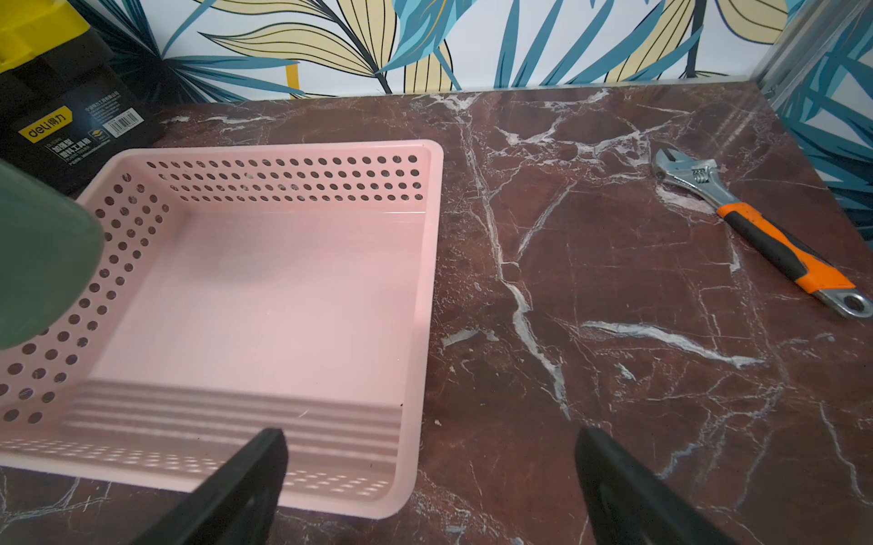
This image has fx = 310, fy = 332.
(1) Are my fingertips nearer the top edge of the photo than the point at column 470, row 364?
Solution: no
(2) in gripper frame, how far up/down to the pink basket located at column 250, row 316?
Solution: 3.4 inches down
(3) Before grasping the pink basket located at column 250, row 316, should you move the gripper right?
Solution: no
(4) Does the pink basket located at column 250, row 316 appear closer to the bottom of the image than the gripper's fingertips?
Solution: no
